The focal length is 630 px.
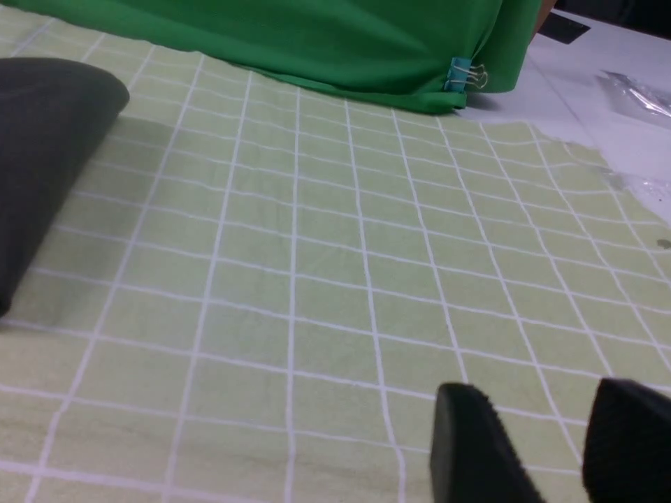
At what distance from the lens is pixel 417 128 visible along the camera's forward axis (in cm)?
60.9

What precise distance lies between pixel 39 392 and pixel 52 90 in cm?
22.5

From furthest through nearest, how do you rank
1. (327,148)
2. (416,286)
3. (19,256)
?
(327,148), (416,286), (19,256)

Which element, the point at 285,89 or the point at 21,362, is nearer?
the point at 21,362

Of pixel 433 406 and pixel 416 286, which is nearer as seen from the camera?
pixel 433 406

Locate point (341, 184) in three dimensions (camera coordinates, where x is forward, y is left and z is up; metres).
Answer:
(0.484, -0.004, 0.051)

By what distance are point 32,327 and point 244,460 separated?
4.76 inches

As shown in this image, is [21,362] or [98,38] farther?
[98,38]

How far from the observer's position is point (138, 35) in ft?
2.011

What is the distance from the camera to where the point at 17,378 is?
271mm

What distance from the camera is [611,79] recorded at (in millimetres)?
864

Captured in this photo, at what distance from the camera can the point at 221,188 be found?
1.438 feet

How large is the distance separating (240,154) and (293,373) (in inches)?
8.79

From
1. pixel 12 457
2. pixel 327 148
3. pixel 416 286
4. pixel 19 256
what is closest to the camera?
pixel 12 457

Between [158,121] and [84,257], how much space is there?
180 millimetres

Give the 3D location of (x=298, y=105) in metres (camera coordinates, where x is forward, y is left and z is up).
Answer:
(0.587, 0.034, 0.135)

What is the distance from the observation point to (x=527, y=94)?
0.779 m

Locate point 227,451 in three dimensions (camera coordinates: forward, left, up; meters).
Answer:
(0.267, 0.046, -0.085)

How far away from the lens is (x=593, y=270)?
47.3 cm

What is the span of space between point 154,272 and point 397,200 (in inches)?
8.17

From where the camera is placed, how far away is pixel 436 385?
0.332 meters

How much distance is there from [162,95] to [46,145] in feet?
0.606

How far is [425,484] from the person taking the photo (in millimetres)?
279
